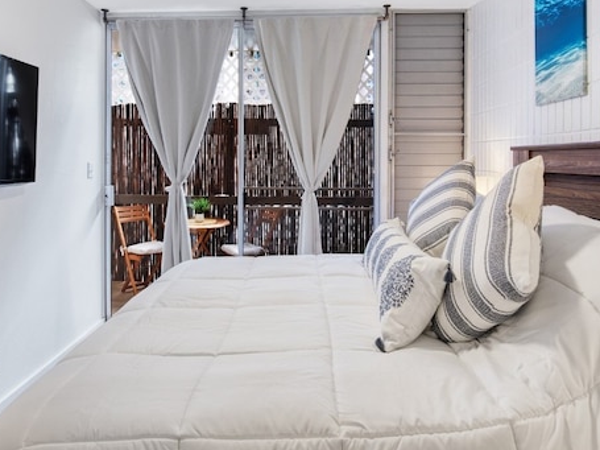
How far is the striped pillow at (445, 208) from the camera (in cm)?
174.4
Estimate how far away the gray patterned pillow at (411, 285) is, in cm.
125.2
